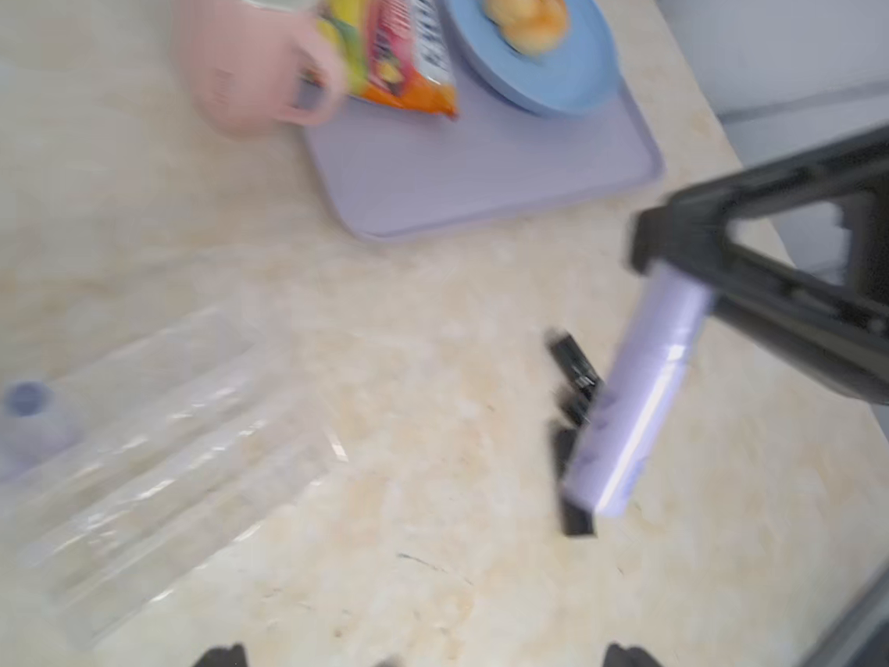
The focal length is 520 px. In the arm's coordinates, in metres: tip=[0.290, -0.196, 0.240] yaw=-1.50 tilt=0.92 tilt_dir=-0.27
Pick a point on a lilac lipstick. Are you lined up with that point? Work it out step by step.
Lilac lipstick: at (636, 395)
Where the gripper would land if lowered straight down: (248, 613)
Offset right in the image ≈ 0.045 m
Offset up in the image ≈ 0.048 m
Image right, in the arm's axes = (cos(yaw), sin(yaw)) = (cos(-1.50), sin(-1.50)) = (0.071, -0.997)
Image up, in the arm's axes = (-sin(yaw), cos(yaw)) = (0.997, 0.071)
Move = offset right × image right + offset up × image up = 0.045 × (0.071, -0.997) + 0.048 × (0.997, 0.071) = (0.051, -0.041) m
New position = tip + move = (0.290, -0.196) + (0.051, -0.041) = (0.341, -0.237) m
Length of the move = √(0.051² + (-0.041)²) = 0.065 m
Lined up (within 0.02 m)? 0.065 ≥ 0.02, so no
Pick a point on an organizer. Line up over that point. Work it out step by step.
Organizer: at (168, 469)
Where the gripper would land if lowered straight down: (248, 613)
Offset right in the image ≈ -0.050 m
Offset up in the image ≈ 0.069 m
Image right, in the arm's axes = (cos(yaw), sin(yaw)) = (cos(-1.50), sin(-1.50)) = (0.071, -0.997)
Image up, in the arm's axes = (-sin(yaw), cos(yaw)) = (0.997, 0.071)
Move = offset right × image right + offset up × image up = -0.050 × (0.071, -0.997) + 0.069 × (0.997, 0.071) = (0.065, 0.055) m
New position = tip + move = (0.290, -0.196) + (0.065, 0.055) = (0.355, -0.141) m
Length of the move = √(0.065² + 0.055²) = 0.085 m
Lined up before the move (within 0.02 m)? 0.085 ≥ 0.02, so no
